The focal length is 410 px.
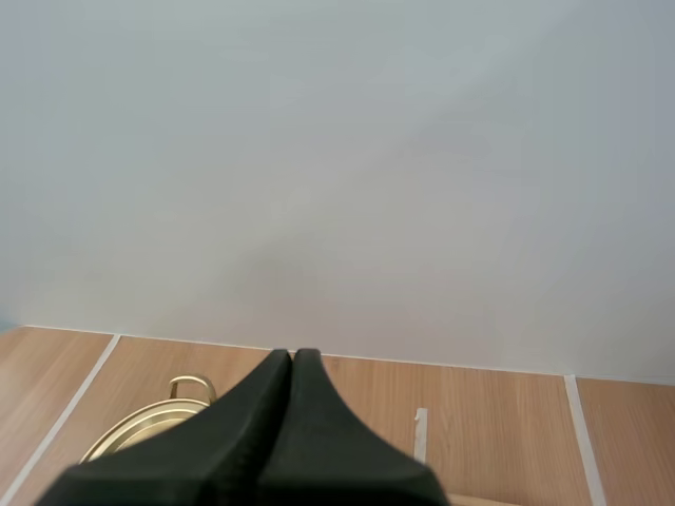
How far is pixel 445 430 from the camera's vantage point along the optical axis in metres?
0.44

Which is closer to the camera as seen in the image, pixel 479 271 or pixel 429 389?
pixel 479 271

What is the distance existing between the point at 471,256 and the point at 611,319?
15.8 centimetres

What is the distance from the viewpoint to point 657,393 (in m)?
0.44

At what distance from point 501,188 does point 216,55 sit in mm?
233

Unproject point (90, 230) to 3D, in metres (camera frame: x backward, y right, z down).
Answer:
(-0.450, -0.277, -0.030)

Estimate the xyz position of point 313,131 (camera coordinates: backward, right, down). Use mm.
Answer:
(-314, -20, -97)

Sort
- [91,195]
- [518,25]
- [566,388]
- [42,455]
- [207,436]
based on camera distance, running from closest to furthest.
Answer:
[207,436], [518,25], [91,195], [566,388], [42,455]

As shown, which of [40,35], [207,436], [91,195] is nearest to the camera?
[207,436]

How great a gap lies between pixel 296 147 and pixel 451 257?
173mm

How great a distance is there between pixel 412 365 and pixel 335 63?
36.6 centimetres

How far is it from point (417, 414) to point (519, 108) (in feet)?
1.11

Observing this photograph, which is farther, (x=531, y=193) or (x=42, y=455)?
(x=42, y=455)

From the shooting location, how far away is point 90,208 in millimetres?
424

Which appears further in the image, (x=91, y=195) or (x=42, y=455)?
(x=42, y=455)

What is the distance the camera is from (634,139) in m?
0.27

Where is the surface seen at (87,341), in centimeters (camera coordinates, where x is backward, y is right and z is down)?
(-61.4, -38.3, 12.7)

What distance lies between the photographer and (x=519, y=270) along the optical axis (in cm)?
37.5

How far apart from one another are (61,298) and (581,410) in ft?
2.22

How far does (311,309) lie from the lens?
477 mm

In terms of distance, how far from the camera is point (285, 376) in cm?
10.2

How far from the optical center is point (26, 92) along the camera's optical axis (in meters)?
0.33

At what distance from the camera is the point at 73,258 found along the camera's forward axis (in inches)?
19.55
